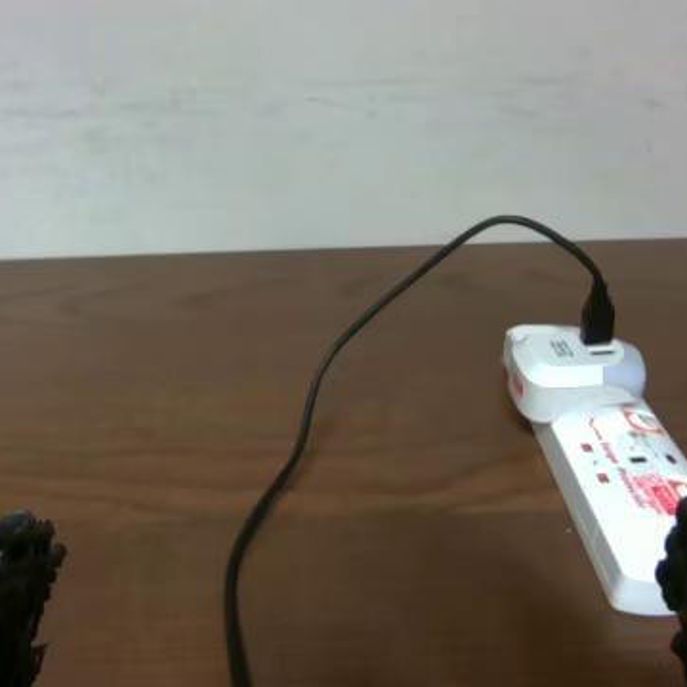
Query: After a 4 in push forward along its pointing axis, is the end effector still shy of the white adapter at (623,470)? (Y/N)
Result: Y.
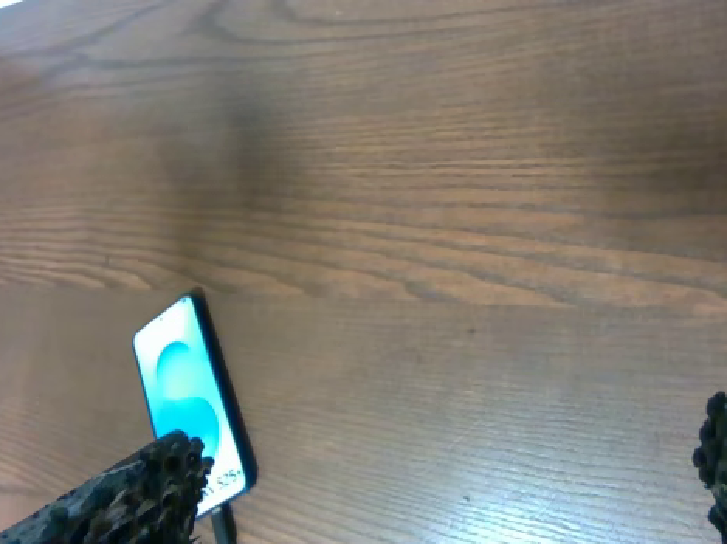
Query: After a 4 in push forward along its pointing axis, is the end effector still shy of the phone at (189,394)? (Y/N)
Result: Y.
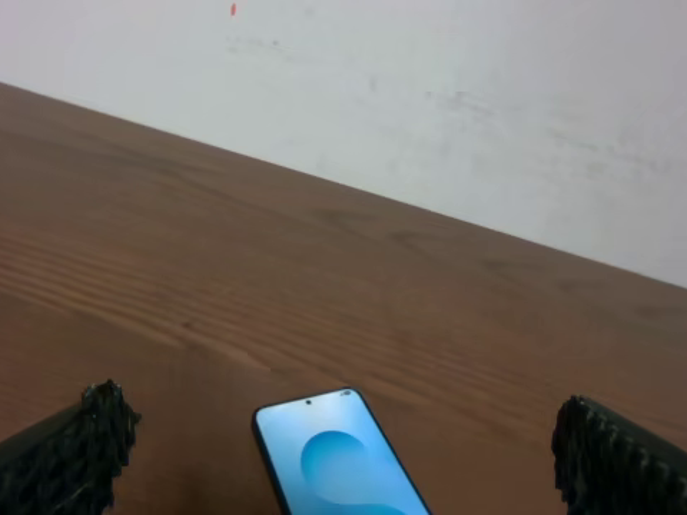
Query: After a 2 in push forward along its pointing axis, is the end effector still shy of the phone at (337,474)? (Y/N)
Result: Y.
